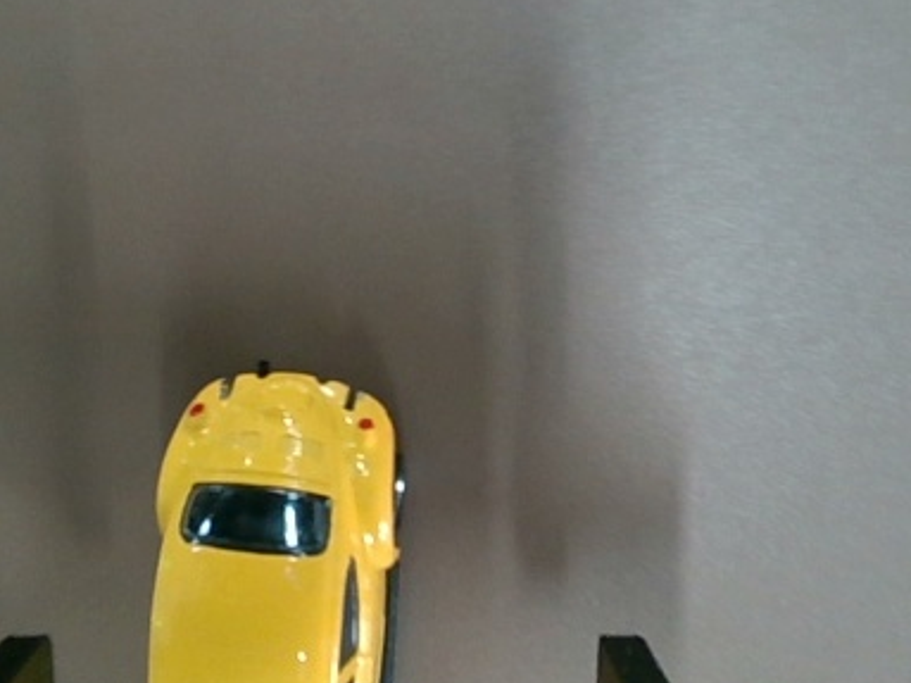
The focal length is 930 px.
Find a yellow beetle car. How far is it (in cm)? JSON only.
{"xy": [279, 491], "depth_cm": 15.8}
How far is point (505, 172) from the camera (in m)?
0.172
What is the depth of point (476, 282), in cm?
17.6
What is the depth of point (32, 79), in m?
0.181
